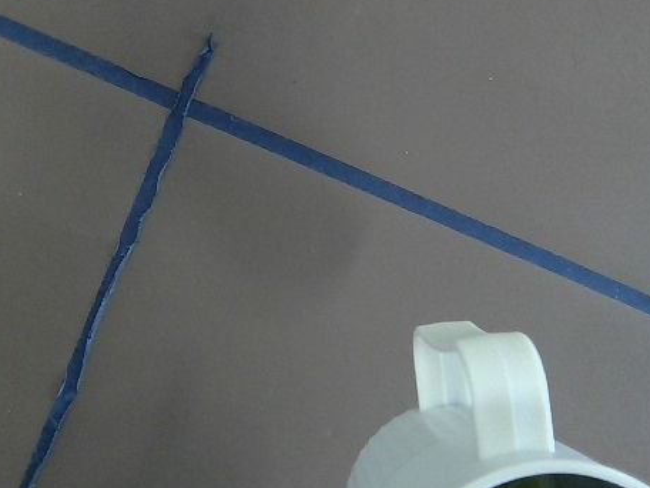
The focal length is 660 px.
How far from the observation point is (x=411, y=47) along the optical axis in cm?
36.1

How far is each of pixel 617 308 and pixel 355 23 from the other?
0.718 ft

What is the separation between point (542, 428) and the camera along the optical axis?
160mm

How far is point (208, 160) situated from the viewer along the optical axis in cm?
35.1

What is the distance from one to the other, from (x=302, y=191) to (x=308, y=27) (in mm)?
85

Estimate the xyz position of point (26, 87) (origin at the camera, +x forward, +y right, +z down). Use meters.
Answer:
(0.339, -0.150, -0.078)

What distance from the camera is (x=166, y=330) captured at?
1.154 feet

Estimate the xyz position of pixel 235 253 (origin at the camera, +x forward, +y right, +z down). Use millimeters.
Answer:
(354, -48, 5)

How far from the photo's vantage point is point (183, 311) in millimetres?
352

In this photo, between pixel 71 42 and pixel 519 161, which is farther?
pixel 519 161

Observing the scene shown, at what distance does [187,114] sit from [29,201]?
0.302 ft

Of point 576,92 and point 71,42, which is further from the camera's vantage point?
point 576,92

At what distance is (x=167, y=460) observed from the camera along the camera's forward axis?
0.355 meters

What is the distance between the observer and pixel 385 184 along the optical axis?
0.362 meters

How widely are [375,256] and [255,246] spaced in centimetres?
6.5

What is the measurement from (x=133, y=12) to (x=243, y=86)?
6.5cm

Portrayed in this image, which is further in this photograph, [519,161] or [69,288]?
[519,161]

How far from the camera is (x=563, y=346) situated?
1.244 feet

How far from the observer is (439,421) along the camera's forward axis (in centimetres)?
18.3

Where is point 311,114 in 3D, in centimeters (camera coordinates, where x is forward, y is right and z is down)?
(35.6, -0.7, -6.8)

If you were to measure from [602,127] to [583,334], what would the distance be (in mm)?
118
